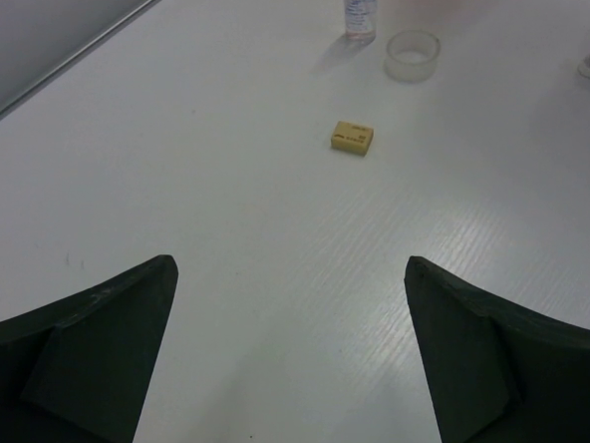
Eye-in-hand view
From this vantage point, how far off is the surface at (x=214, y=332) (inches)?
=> 11.1 in
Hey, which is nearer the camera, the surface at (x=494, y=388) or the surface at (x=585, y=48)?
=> the surface at (x=494, y=388)
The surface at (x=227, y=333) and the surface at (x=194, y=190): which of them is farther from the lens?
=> the surface at (x=194, y=190)
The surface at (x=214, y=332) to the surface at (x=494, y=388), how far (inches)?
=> 9.1 in
